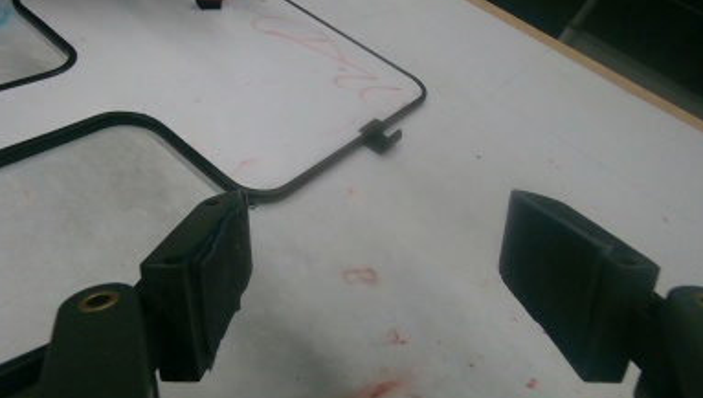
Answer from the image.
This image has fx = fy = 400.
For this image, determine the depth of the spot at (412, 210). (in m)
0.194 meters
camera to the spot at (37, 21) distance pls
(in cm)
20.9 centimeters
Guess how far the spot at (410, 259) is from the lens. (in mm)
174 millimeters
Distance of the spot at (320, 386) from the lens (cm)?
12.8 centimeters
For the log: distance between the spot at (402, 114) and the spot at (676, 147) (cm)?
23.6 centimeters
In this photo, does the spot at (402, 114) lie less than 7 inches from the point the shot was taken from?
no
